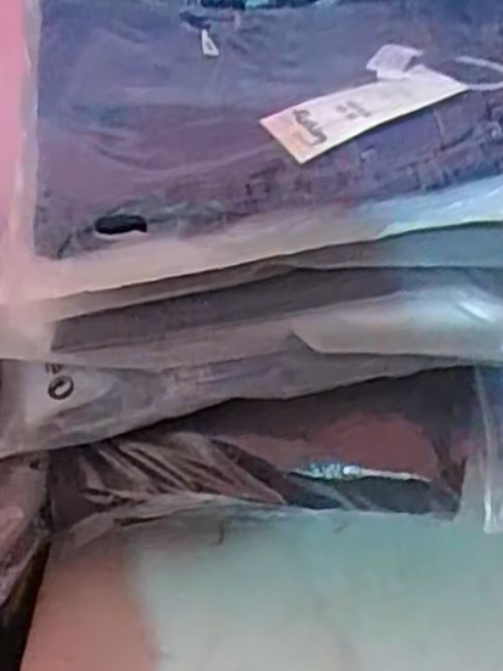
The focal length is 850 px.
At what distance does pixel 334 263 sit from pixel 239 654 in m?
0.272

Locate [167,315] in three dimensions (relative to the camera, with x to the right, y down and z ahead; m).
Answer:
(-0.050, -0.011, 0.512)

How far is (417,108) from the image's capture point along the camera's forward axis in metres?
0.498

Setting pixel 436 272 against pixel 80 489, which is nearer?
pixel 436 272

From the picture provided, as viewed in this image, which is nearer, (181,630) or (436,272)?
(436,272)

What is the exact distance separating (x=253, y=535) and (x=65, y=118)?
31.6 cm

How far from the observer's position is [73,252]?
0.487m

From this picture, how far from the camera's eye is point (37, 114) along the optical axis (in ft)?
1.787

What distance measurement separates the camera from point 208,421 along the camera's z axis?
546 mm

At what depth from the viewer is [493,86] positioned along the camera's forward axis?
0.504 metres

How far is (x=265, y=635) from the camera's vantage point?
22.57 inches

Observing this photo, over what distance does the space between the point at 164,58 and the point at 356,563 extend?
376mm

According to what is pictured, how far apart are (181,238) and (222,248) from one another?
0.026m

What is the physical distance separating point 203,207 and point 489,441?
230mm

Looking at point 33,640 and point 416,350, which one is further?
point 33,640

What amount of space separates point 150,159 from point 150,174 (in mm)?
15

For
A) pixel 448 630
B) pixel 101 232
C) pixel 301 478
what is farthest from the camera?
pixel 448 630

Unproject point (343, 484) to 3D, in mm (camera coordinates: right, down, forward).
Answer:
(57, 93, 526)

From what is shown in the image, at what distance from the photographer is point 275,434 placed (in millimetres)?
552

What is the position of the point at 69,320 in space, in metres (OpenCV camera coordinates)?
(-0.106, -0.008, 0.506)

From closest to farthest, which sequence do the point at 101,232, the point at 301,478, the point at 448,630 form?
the point at 101,232 < the point at 301,478 < the point at 448,630

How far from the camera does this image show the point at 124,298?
49.1 centimetres

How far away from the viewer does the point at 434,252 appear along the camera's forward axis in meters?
0.495
